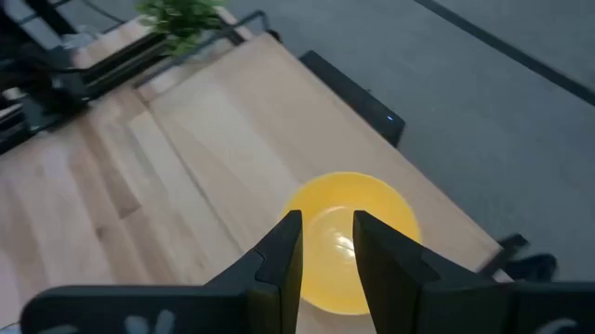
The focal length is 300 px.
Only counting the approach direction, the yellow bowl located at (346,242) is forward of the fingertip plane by 14.5 cm.
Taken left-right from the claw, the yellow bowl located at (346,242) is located 3.4 cm to the right.
